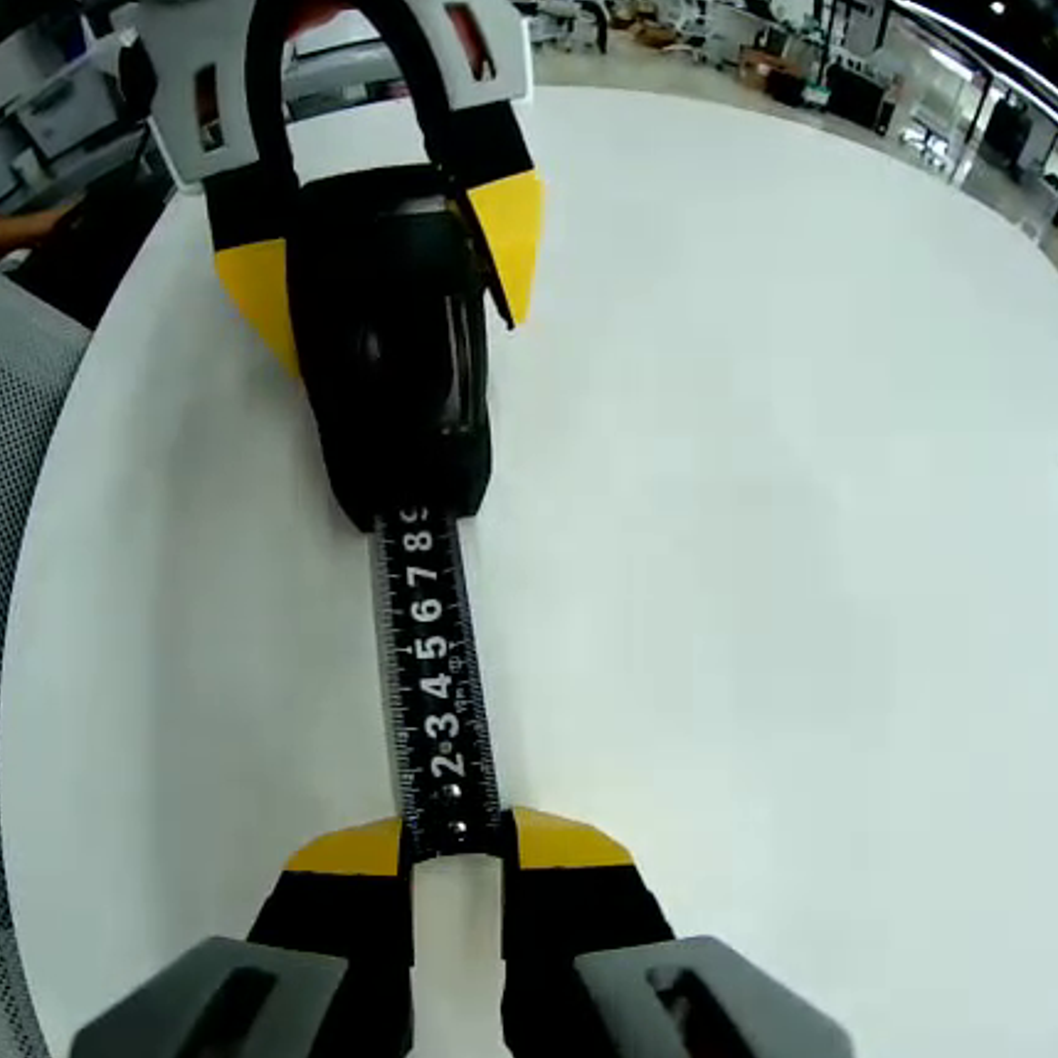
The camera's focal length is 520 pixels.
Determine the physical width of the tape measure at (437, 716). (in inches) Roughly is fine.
1 in.

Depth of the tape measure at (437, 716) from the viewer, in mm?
124 mm.

